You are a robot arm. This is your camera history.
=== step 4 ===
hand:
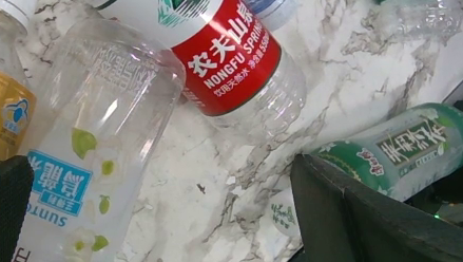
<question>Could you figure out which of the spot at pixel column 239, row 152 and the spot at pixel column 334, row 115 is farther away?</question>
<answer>spot at pixel column 334, row 115</answer>
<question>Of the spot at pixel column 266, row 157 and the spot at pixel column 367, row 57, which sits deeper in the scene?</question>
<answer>spot at pixel column 367, row 57</answer>
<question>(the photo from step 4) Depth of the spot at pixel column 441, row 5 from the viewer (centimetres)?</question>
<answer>40.3</answer>
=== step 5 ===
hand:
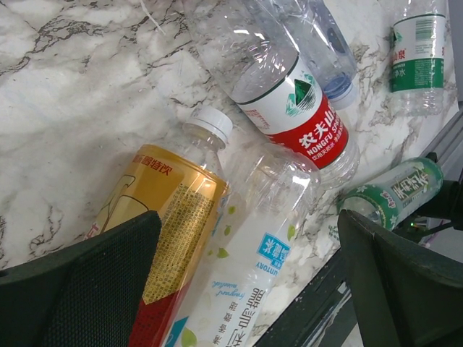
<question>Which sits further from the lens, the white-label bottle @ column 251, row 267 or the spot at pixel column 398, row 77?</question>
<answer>spot at pixel column 398, row 77</answer>
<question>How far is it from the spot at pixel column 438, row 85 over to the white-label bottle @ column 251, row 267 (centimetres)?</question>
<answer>36.0</answer>
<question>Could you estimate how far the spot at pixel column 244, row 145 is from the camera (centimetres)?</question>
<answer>28.4</answer>
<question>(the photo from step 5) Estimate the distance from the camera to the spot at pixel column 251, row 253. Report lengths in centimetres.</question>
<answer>22.0</answer>
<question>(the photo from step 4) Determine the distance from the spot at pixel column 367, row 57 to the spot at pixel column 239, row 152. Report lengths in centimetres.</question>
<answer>17.7</answer>
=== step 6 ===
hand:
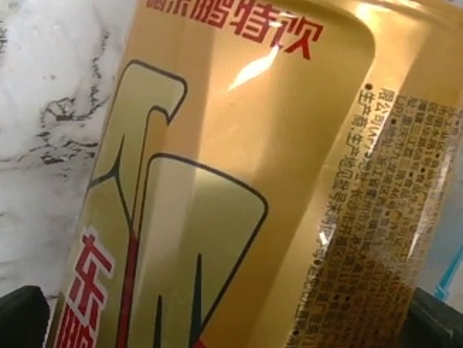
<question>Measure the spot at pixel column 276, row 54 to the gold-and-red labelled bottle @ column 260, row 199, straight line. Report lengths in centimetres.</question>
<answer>2.1</answer>
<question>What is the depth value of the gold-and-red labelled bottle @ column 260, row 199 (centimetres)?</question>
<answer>9.0</answer>
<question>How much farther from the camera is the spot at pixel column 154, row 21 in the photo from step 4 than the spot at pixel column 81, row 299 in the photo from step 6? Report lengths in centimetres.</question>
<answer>11.2</answer>
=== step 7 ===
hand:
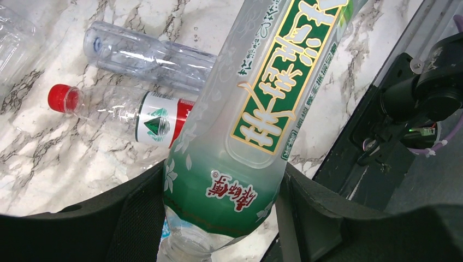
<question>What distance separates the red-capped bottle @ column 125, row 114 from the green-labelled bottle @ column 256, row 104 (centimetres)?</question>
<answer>21.4</answer>
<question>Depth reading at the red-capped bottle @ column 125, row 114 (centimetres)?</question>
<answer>27.0</answer>
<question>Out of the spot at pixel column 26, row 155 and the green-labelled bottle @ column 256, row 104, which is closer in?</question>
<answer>green-labelled bottle @ column 256, row 104</answer>
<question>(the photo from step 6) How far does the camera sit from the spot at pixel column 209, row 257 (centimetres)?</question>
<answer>9.3</answer>
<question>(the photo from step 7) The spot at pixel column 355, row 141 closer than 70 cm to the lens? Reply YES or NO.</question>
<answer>YES</answer>
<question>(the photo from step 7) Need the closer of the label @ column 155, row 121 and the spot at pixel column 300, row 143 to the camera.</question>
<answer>label @ column 155, row 121</answer>
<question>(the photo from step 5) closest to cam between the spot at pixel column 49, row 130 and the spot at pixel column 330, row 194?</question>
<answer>spot at pixel column 49, row 130</answer>
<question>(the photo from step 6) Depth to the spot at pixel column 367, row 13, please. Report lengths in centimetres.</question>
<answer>8.7</answer>
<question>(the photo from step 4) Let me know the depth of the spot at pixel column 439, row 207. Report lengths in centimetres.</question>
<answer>46.9</answer>
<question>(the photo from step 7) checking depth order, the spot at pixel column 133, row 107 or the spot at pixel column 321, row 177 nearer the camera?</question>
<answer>spot at pixel column 133, row 107</answer>
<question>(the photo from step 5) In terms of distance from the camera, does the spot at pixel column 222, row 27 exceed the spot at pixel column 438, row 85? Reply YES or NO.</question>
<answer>NO</answer>
